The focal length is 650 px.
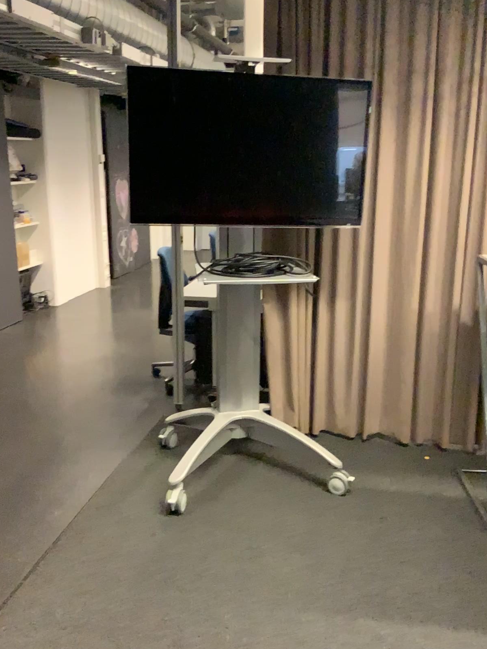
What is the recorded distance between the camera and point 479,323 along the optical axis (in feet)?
9.80

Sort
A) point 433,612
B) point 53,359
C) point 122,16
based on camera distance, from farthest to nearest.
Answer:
point 53,359
point 122,16
point 433,612

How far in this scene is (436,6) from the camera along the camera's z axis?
2956mm

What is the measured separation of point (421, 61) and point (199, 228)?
1.33m

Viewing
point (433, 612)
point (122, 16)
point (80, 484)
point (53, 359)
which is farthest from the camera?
point (53, 359)

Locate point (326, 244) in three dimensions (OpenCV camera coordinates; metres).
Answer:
(0.43, -0.41, 3.33)

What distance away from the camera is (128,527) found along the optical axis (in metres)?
2.74

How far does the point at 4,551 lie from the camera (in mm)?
2572

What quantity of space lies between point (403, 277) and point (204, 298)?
1034mm

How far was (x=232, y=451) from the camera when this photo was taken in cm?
347

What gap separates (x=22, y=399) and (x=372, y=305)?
230 cm

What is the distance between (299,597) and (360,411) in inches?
56.0

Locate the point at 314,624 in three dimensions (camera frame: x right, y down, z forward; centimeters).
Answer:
(24, 101, 218)

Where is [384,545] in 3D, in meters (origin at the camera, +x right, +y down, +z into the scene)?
(0.57, 0.90, 2.62)

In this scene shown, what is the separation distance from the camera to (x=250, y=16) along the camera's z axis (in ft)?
10.2

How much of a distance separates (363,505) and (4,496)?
164 cm

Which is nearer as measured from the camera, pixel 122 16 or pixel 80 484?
pixel 80 484

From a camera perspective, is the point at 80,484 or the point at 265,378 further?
the point at 265,378

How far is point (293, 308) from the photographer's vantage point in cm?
345

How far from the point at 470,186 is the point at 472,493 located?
1484 millimetres

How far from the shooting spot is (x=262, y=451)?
3394 millimetres

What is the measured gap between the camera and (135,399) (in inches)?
166
